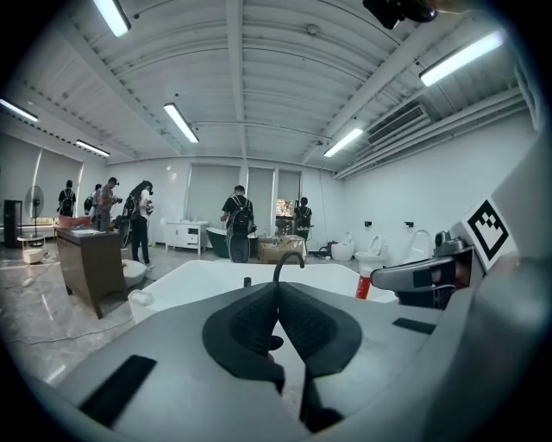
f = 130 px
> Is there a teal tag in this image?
No
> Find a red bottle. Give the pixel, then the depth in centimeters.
<362, 285>, 74 cm
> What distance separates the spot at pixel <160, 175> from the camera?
455 cm
